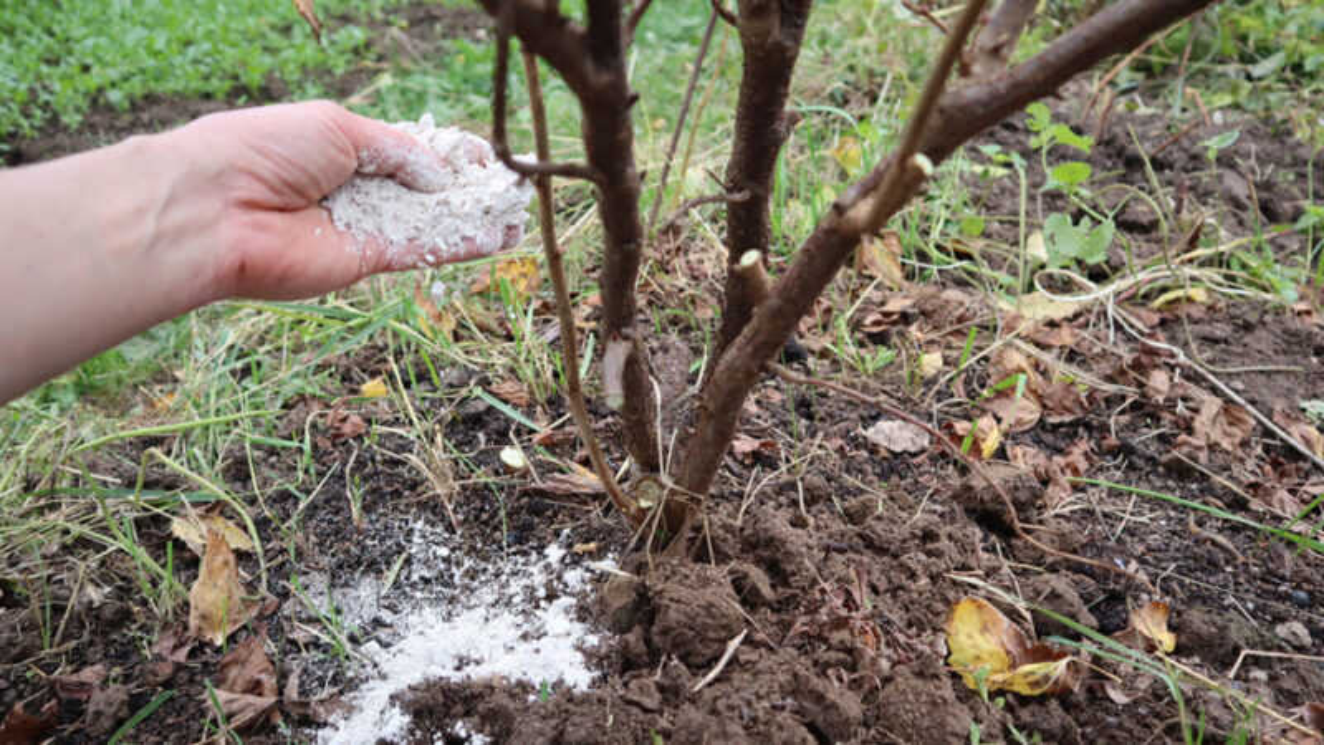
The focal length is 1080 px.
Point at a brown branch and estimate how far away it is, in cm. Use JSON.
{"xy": [566, 307], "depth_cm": 46.8}
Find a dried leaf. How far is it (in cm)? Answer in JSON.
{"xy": [1003, 654], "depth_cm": 50.7}
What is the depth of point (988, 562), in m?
0.560
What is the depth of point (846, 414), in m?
0.659
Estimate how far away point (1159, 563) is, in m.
0.565
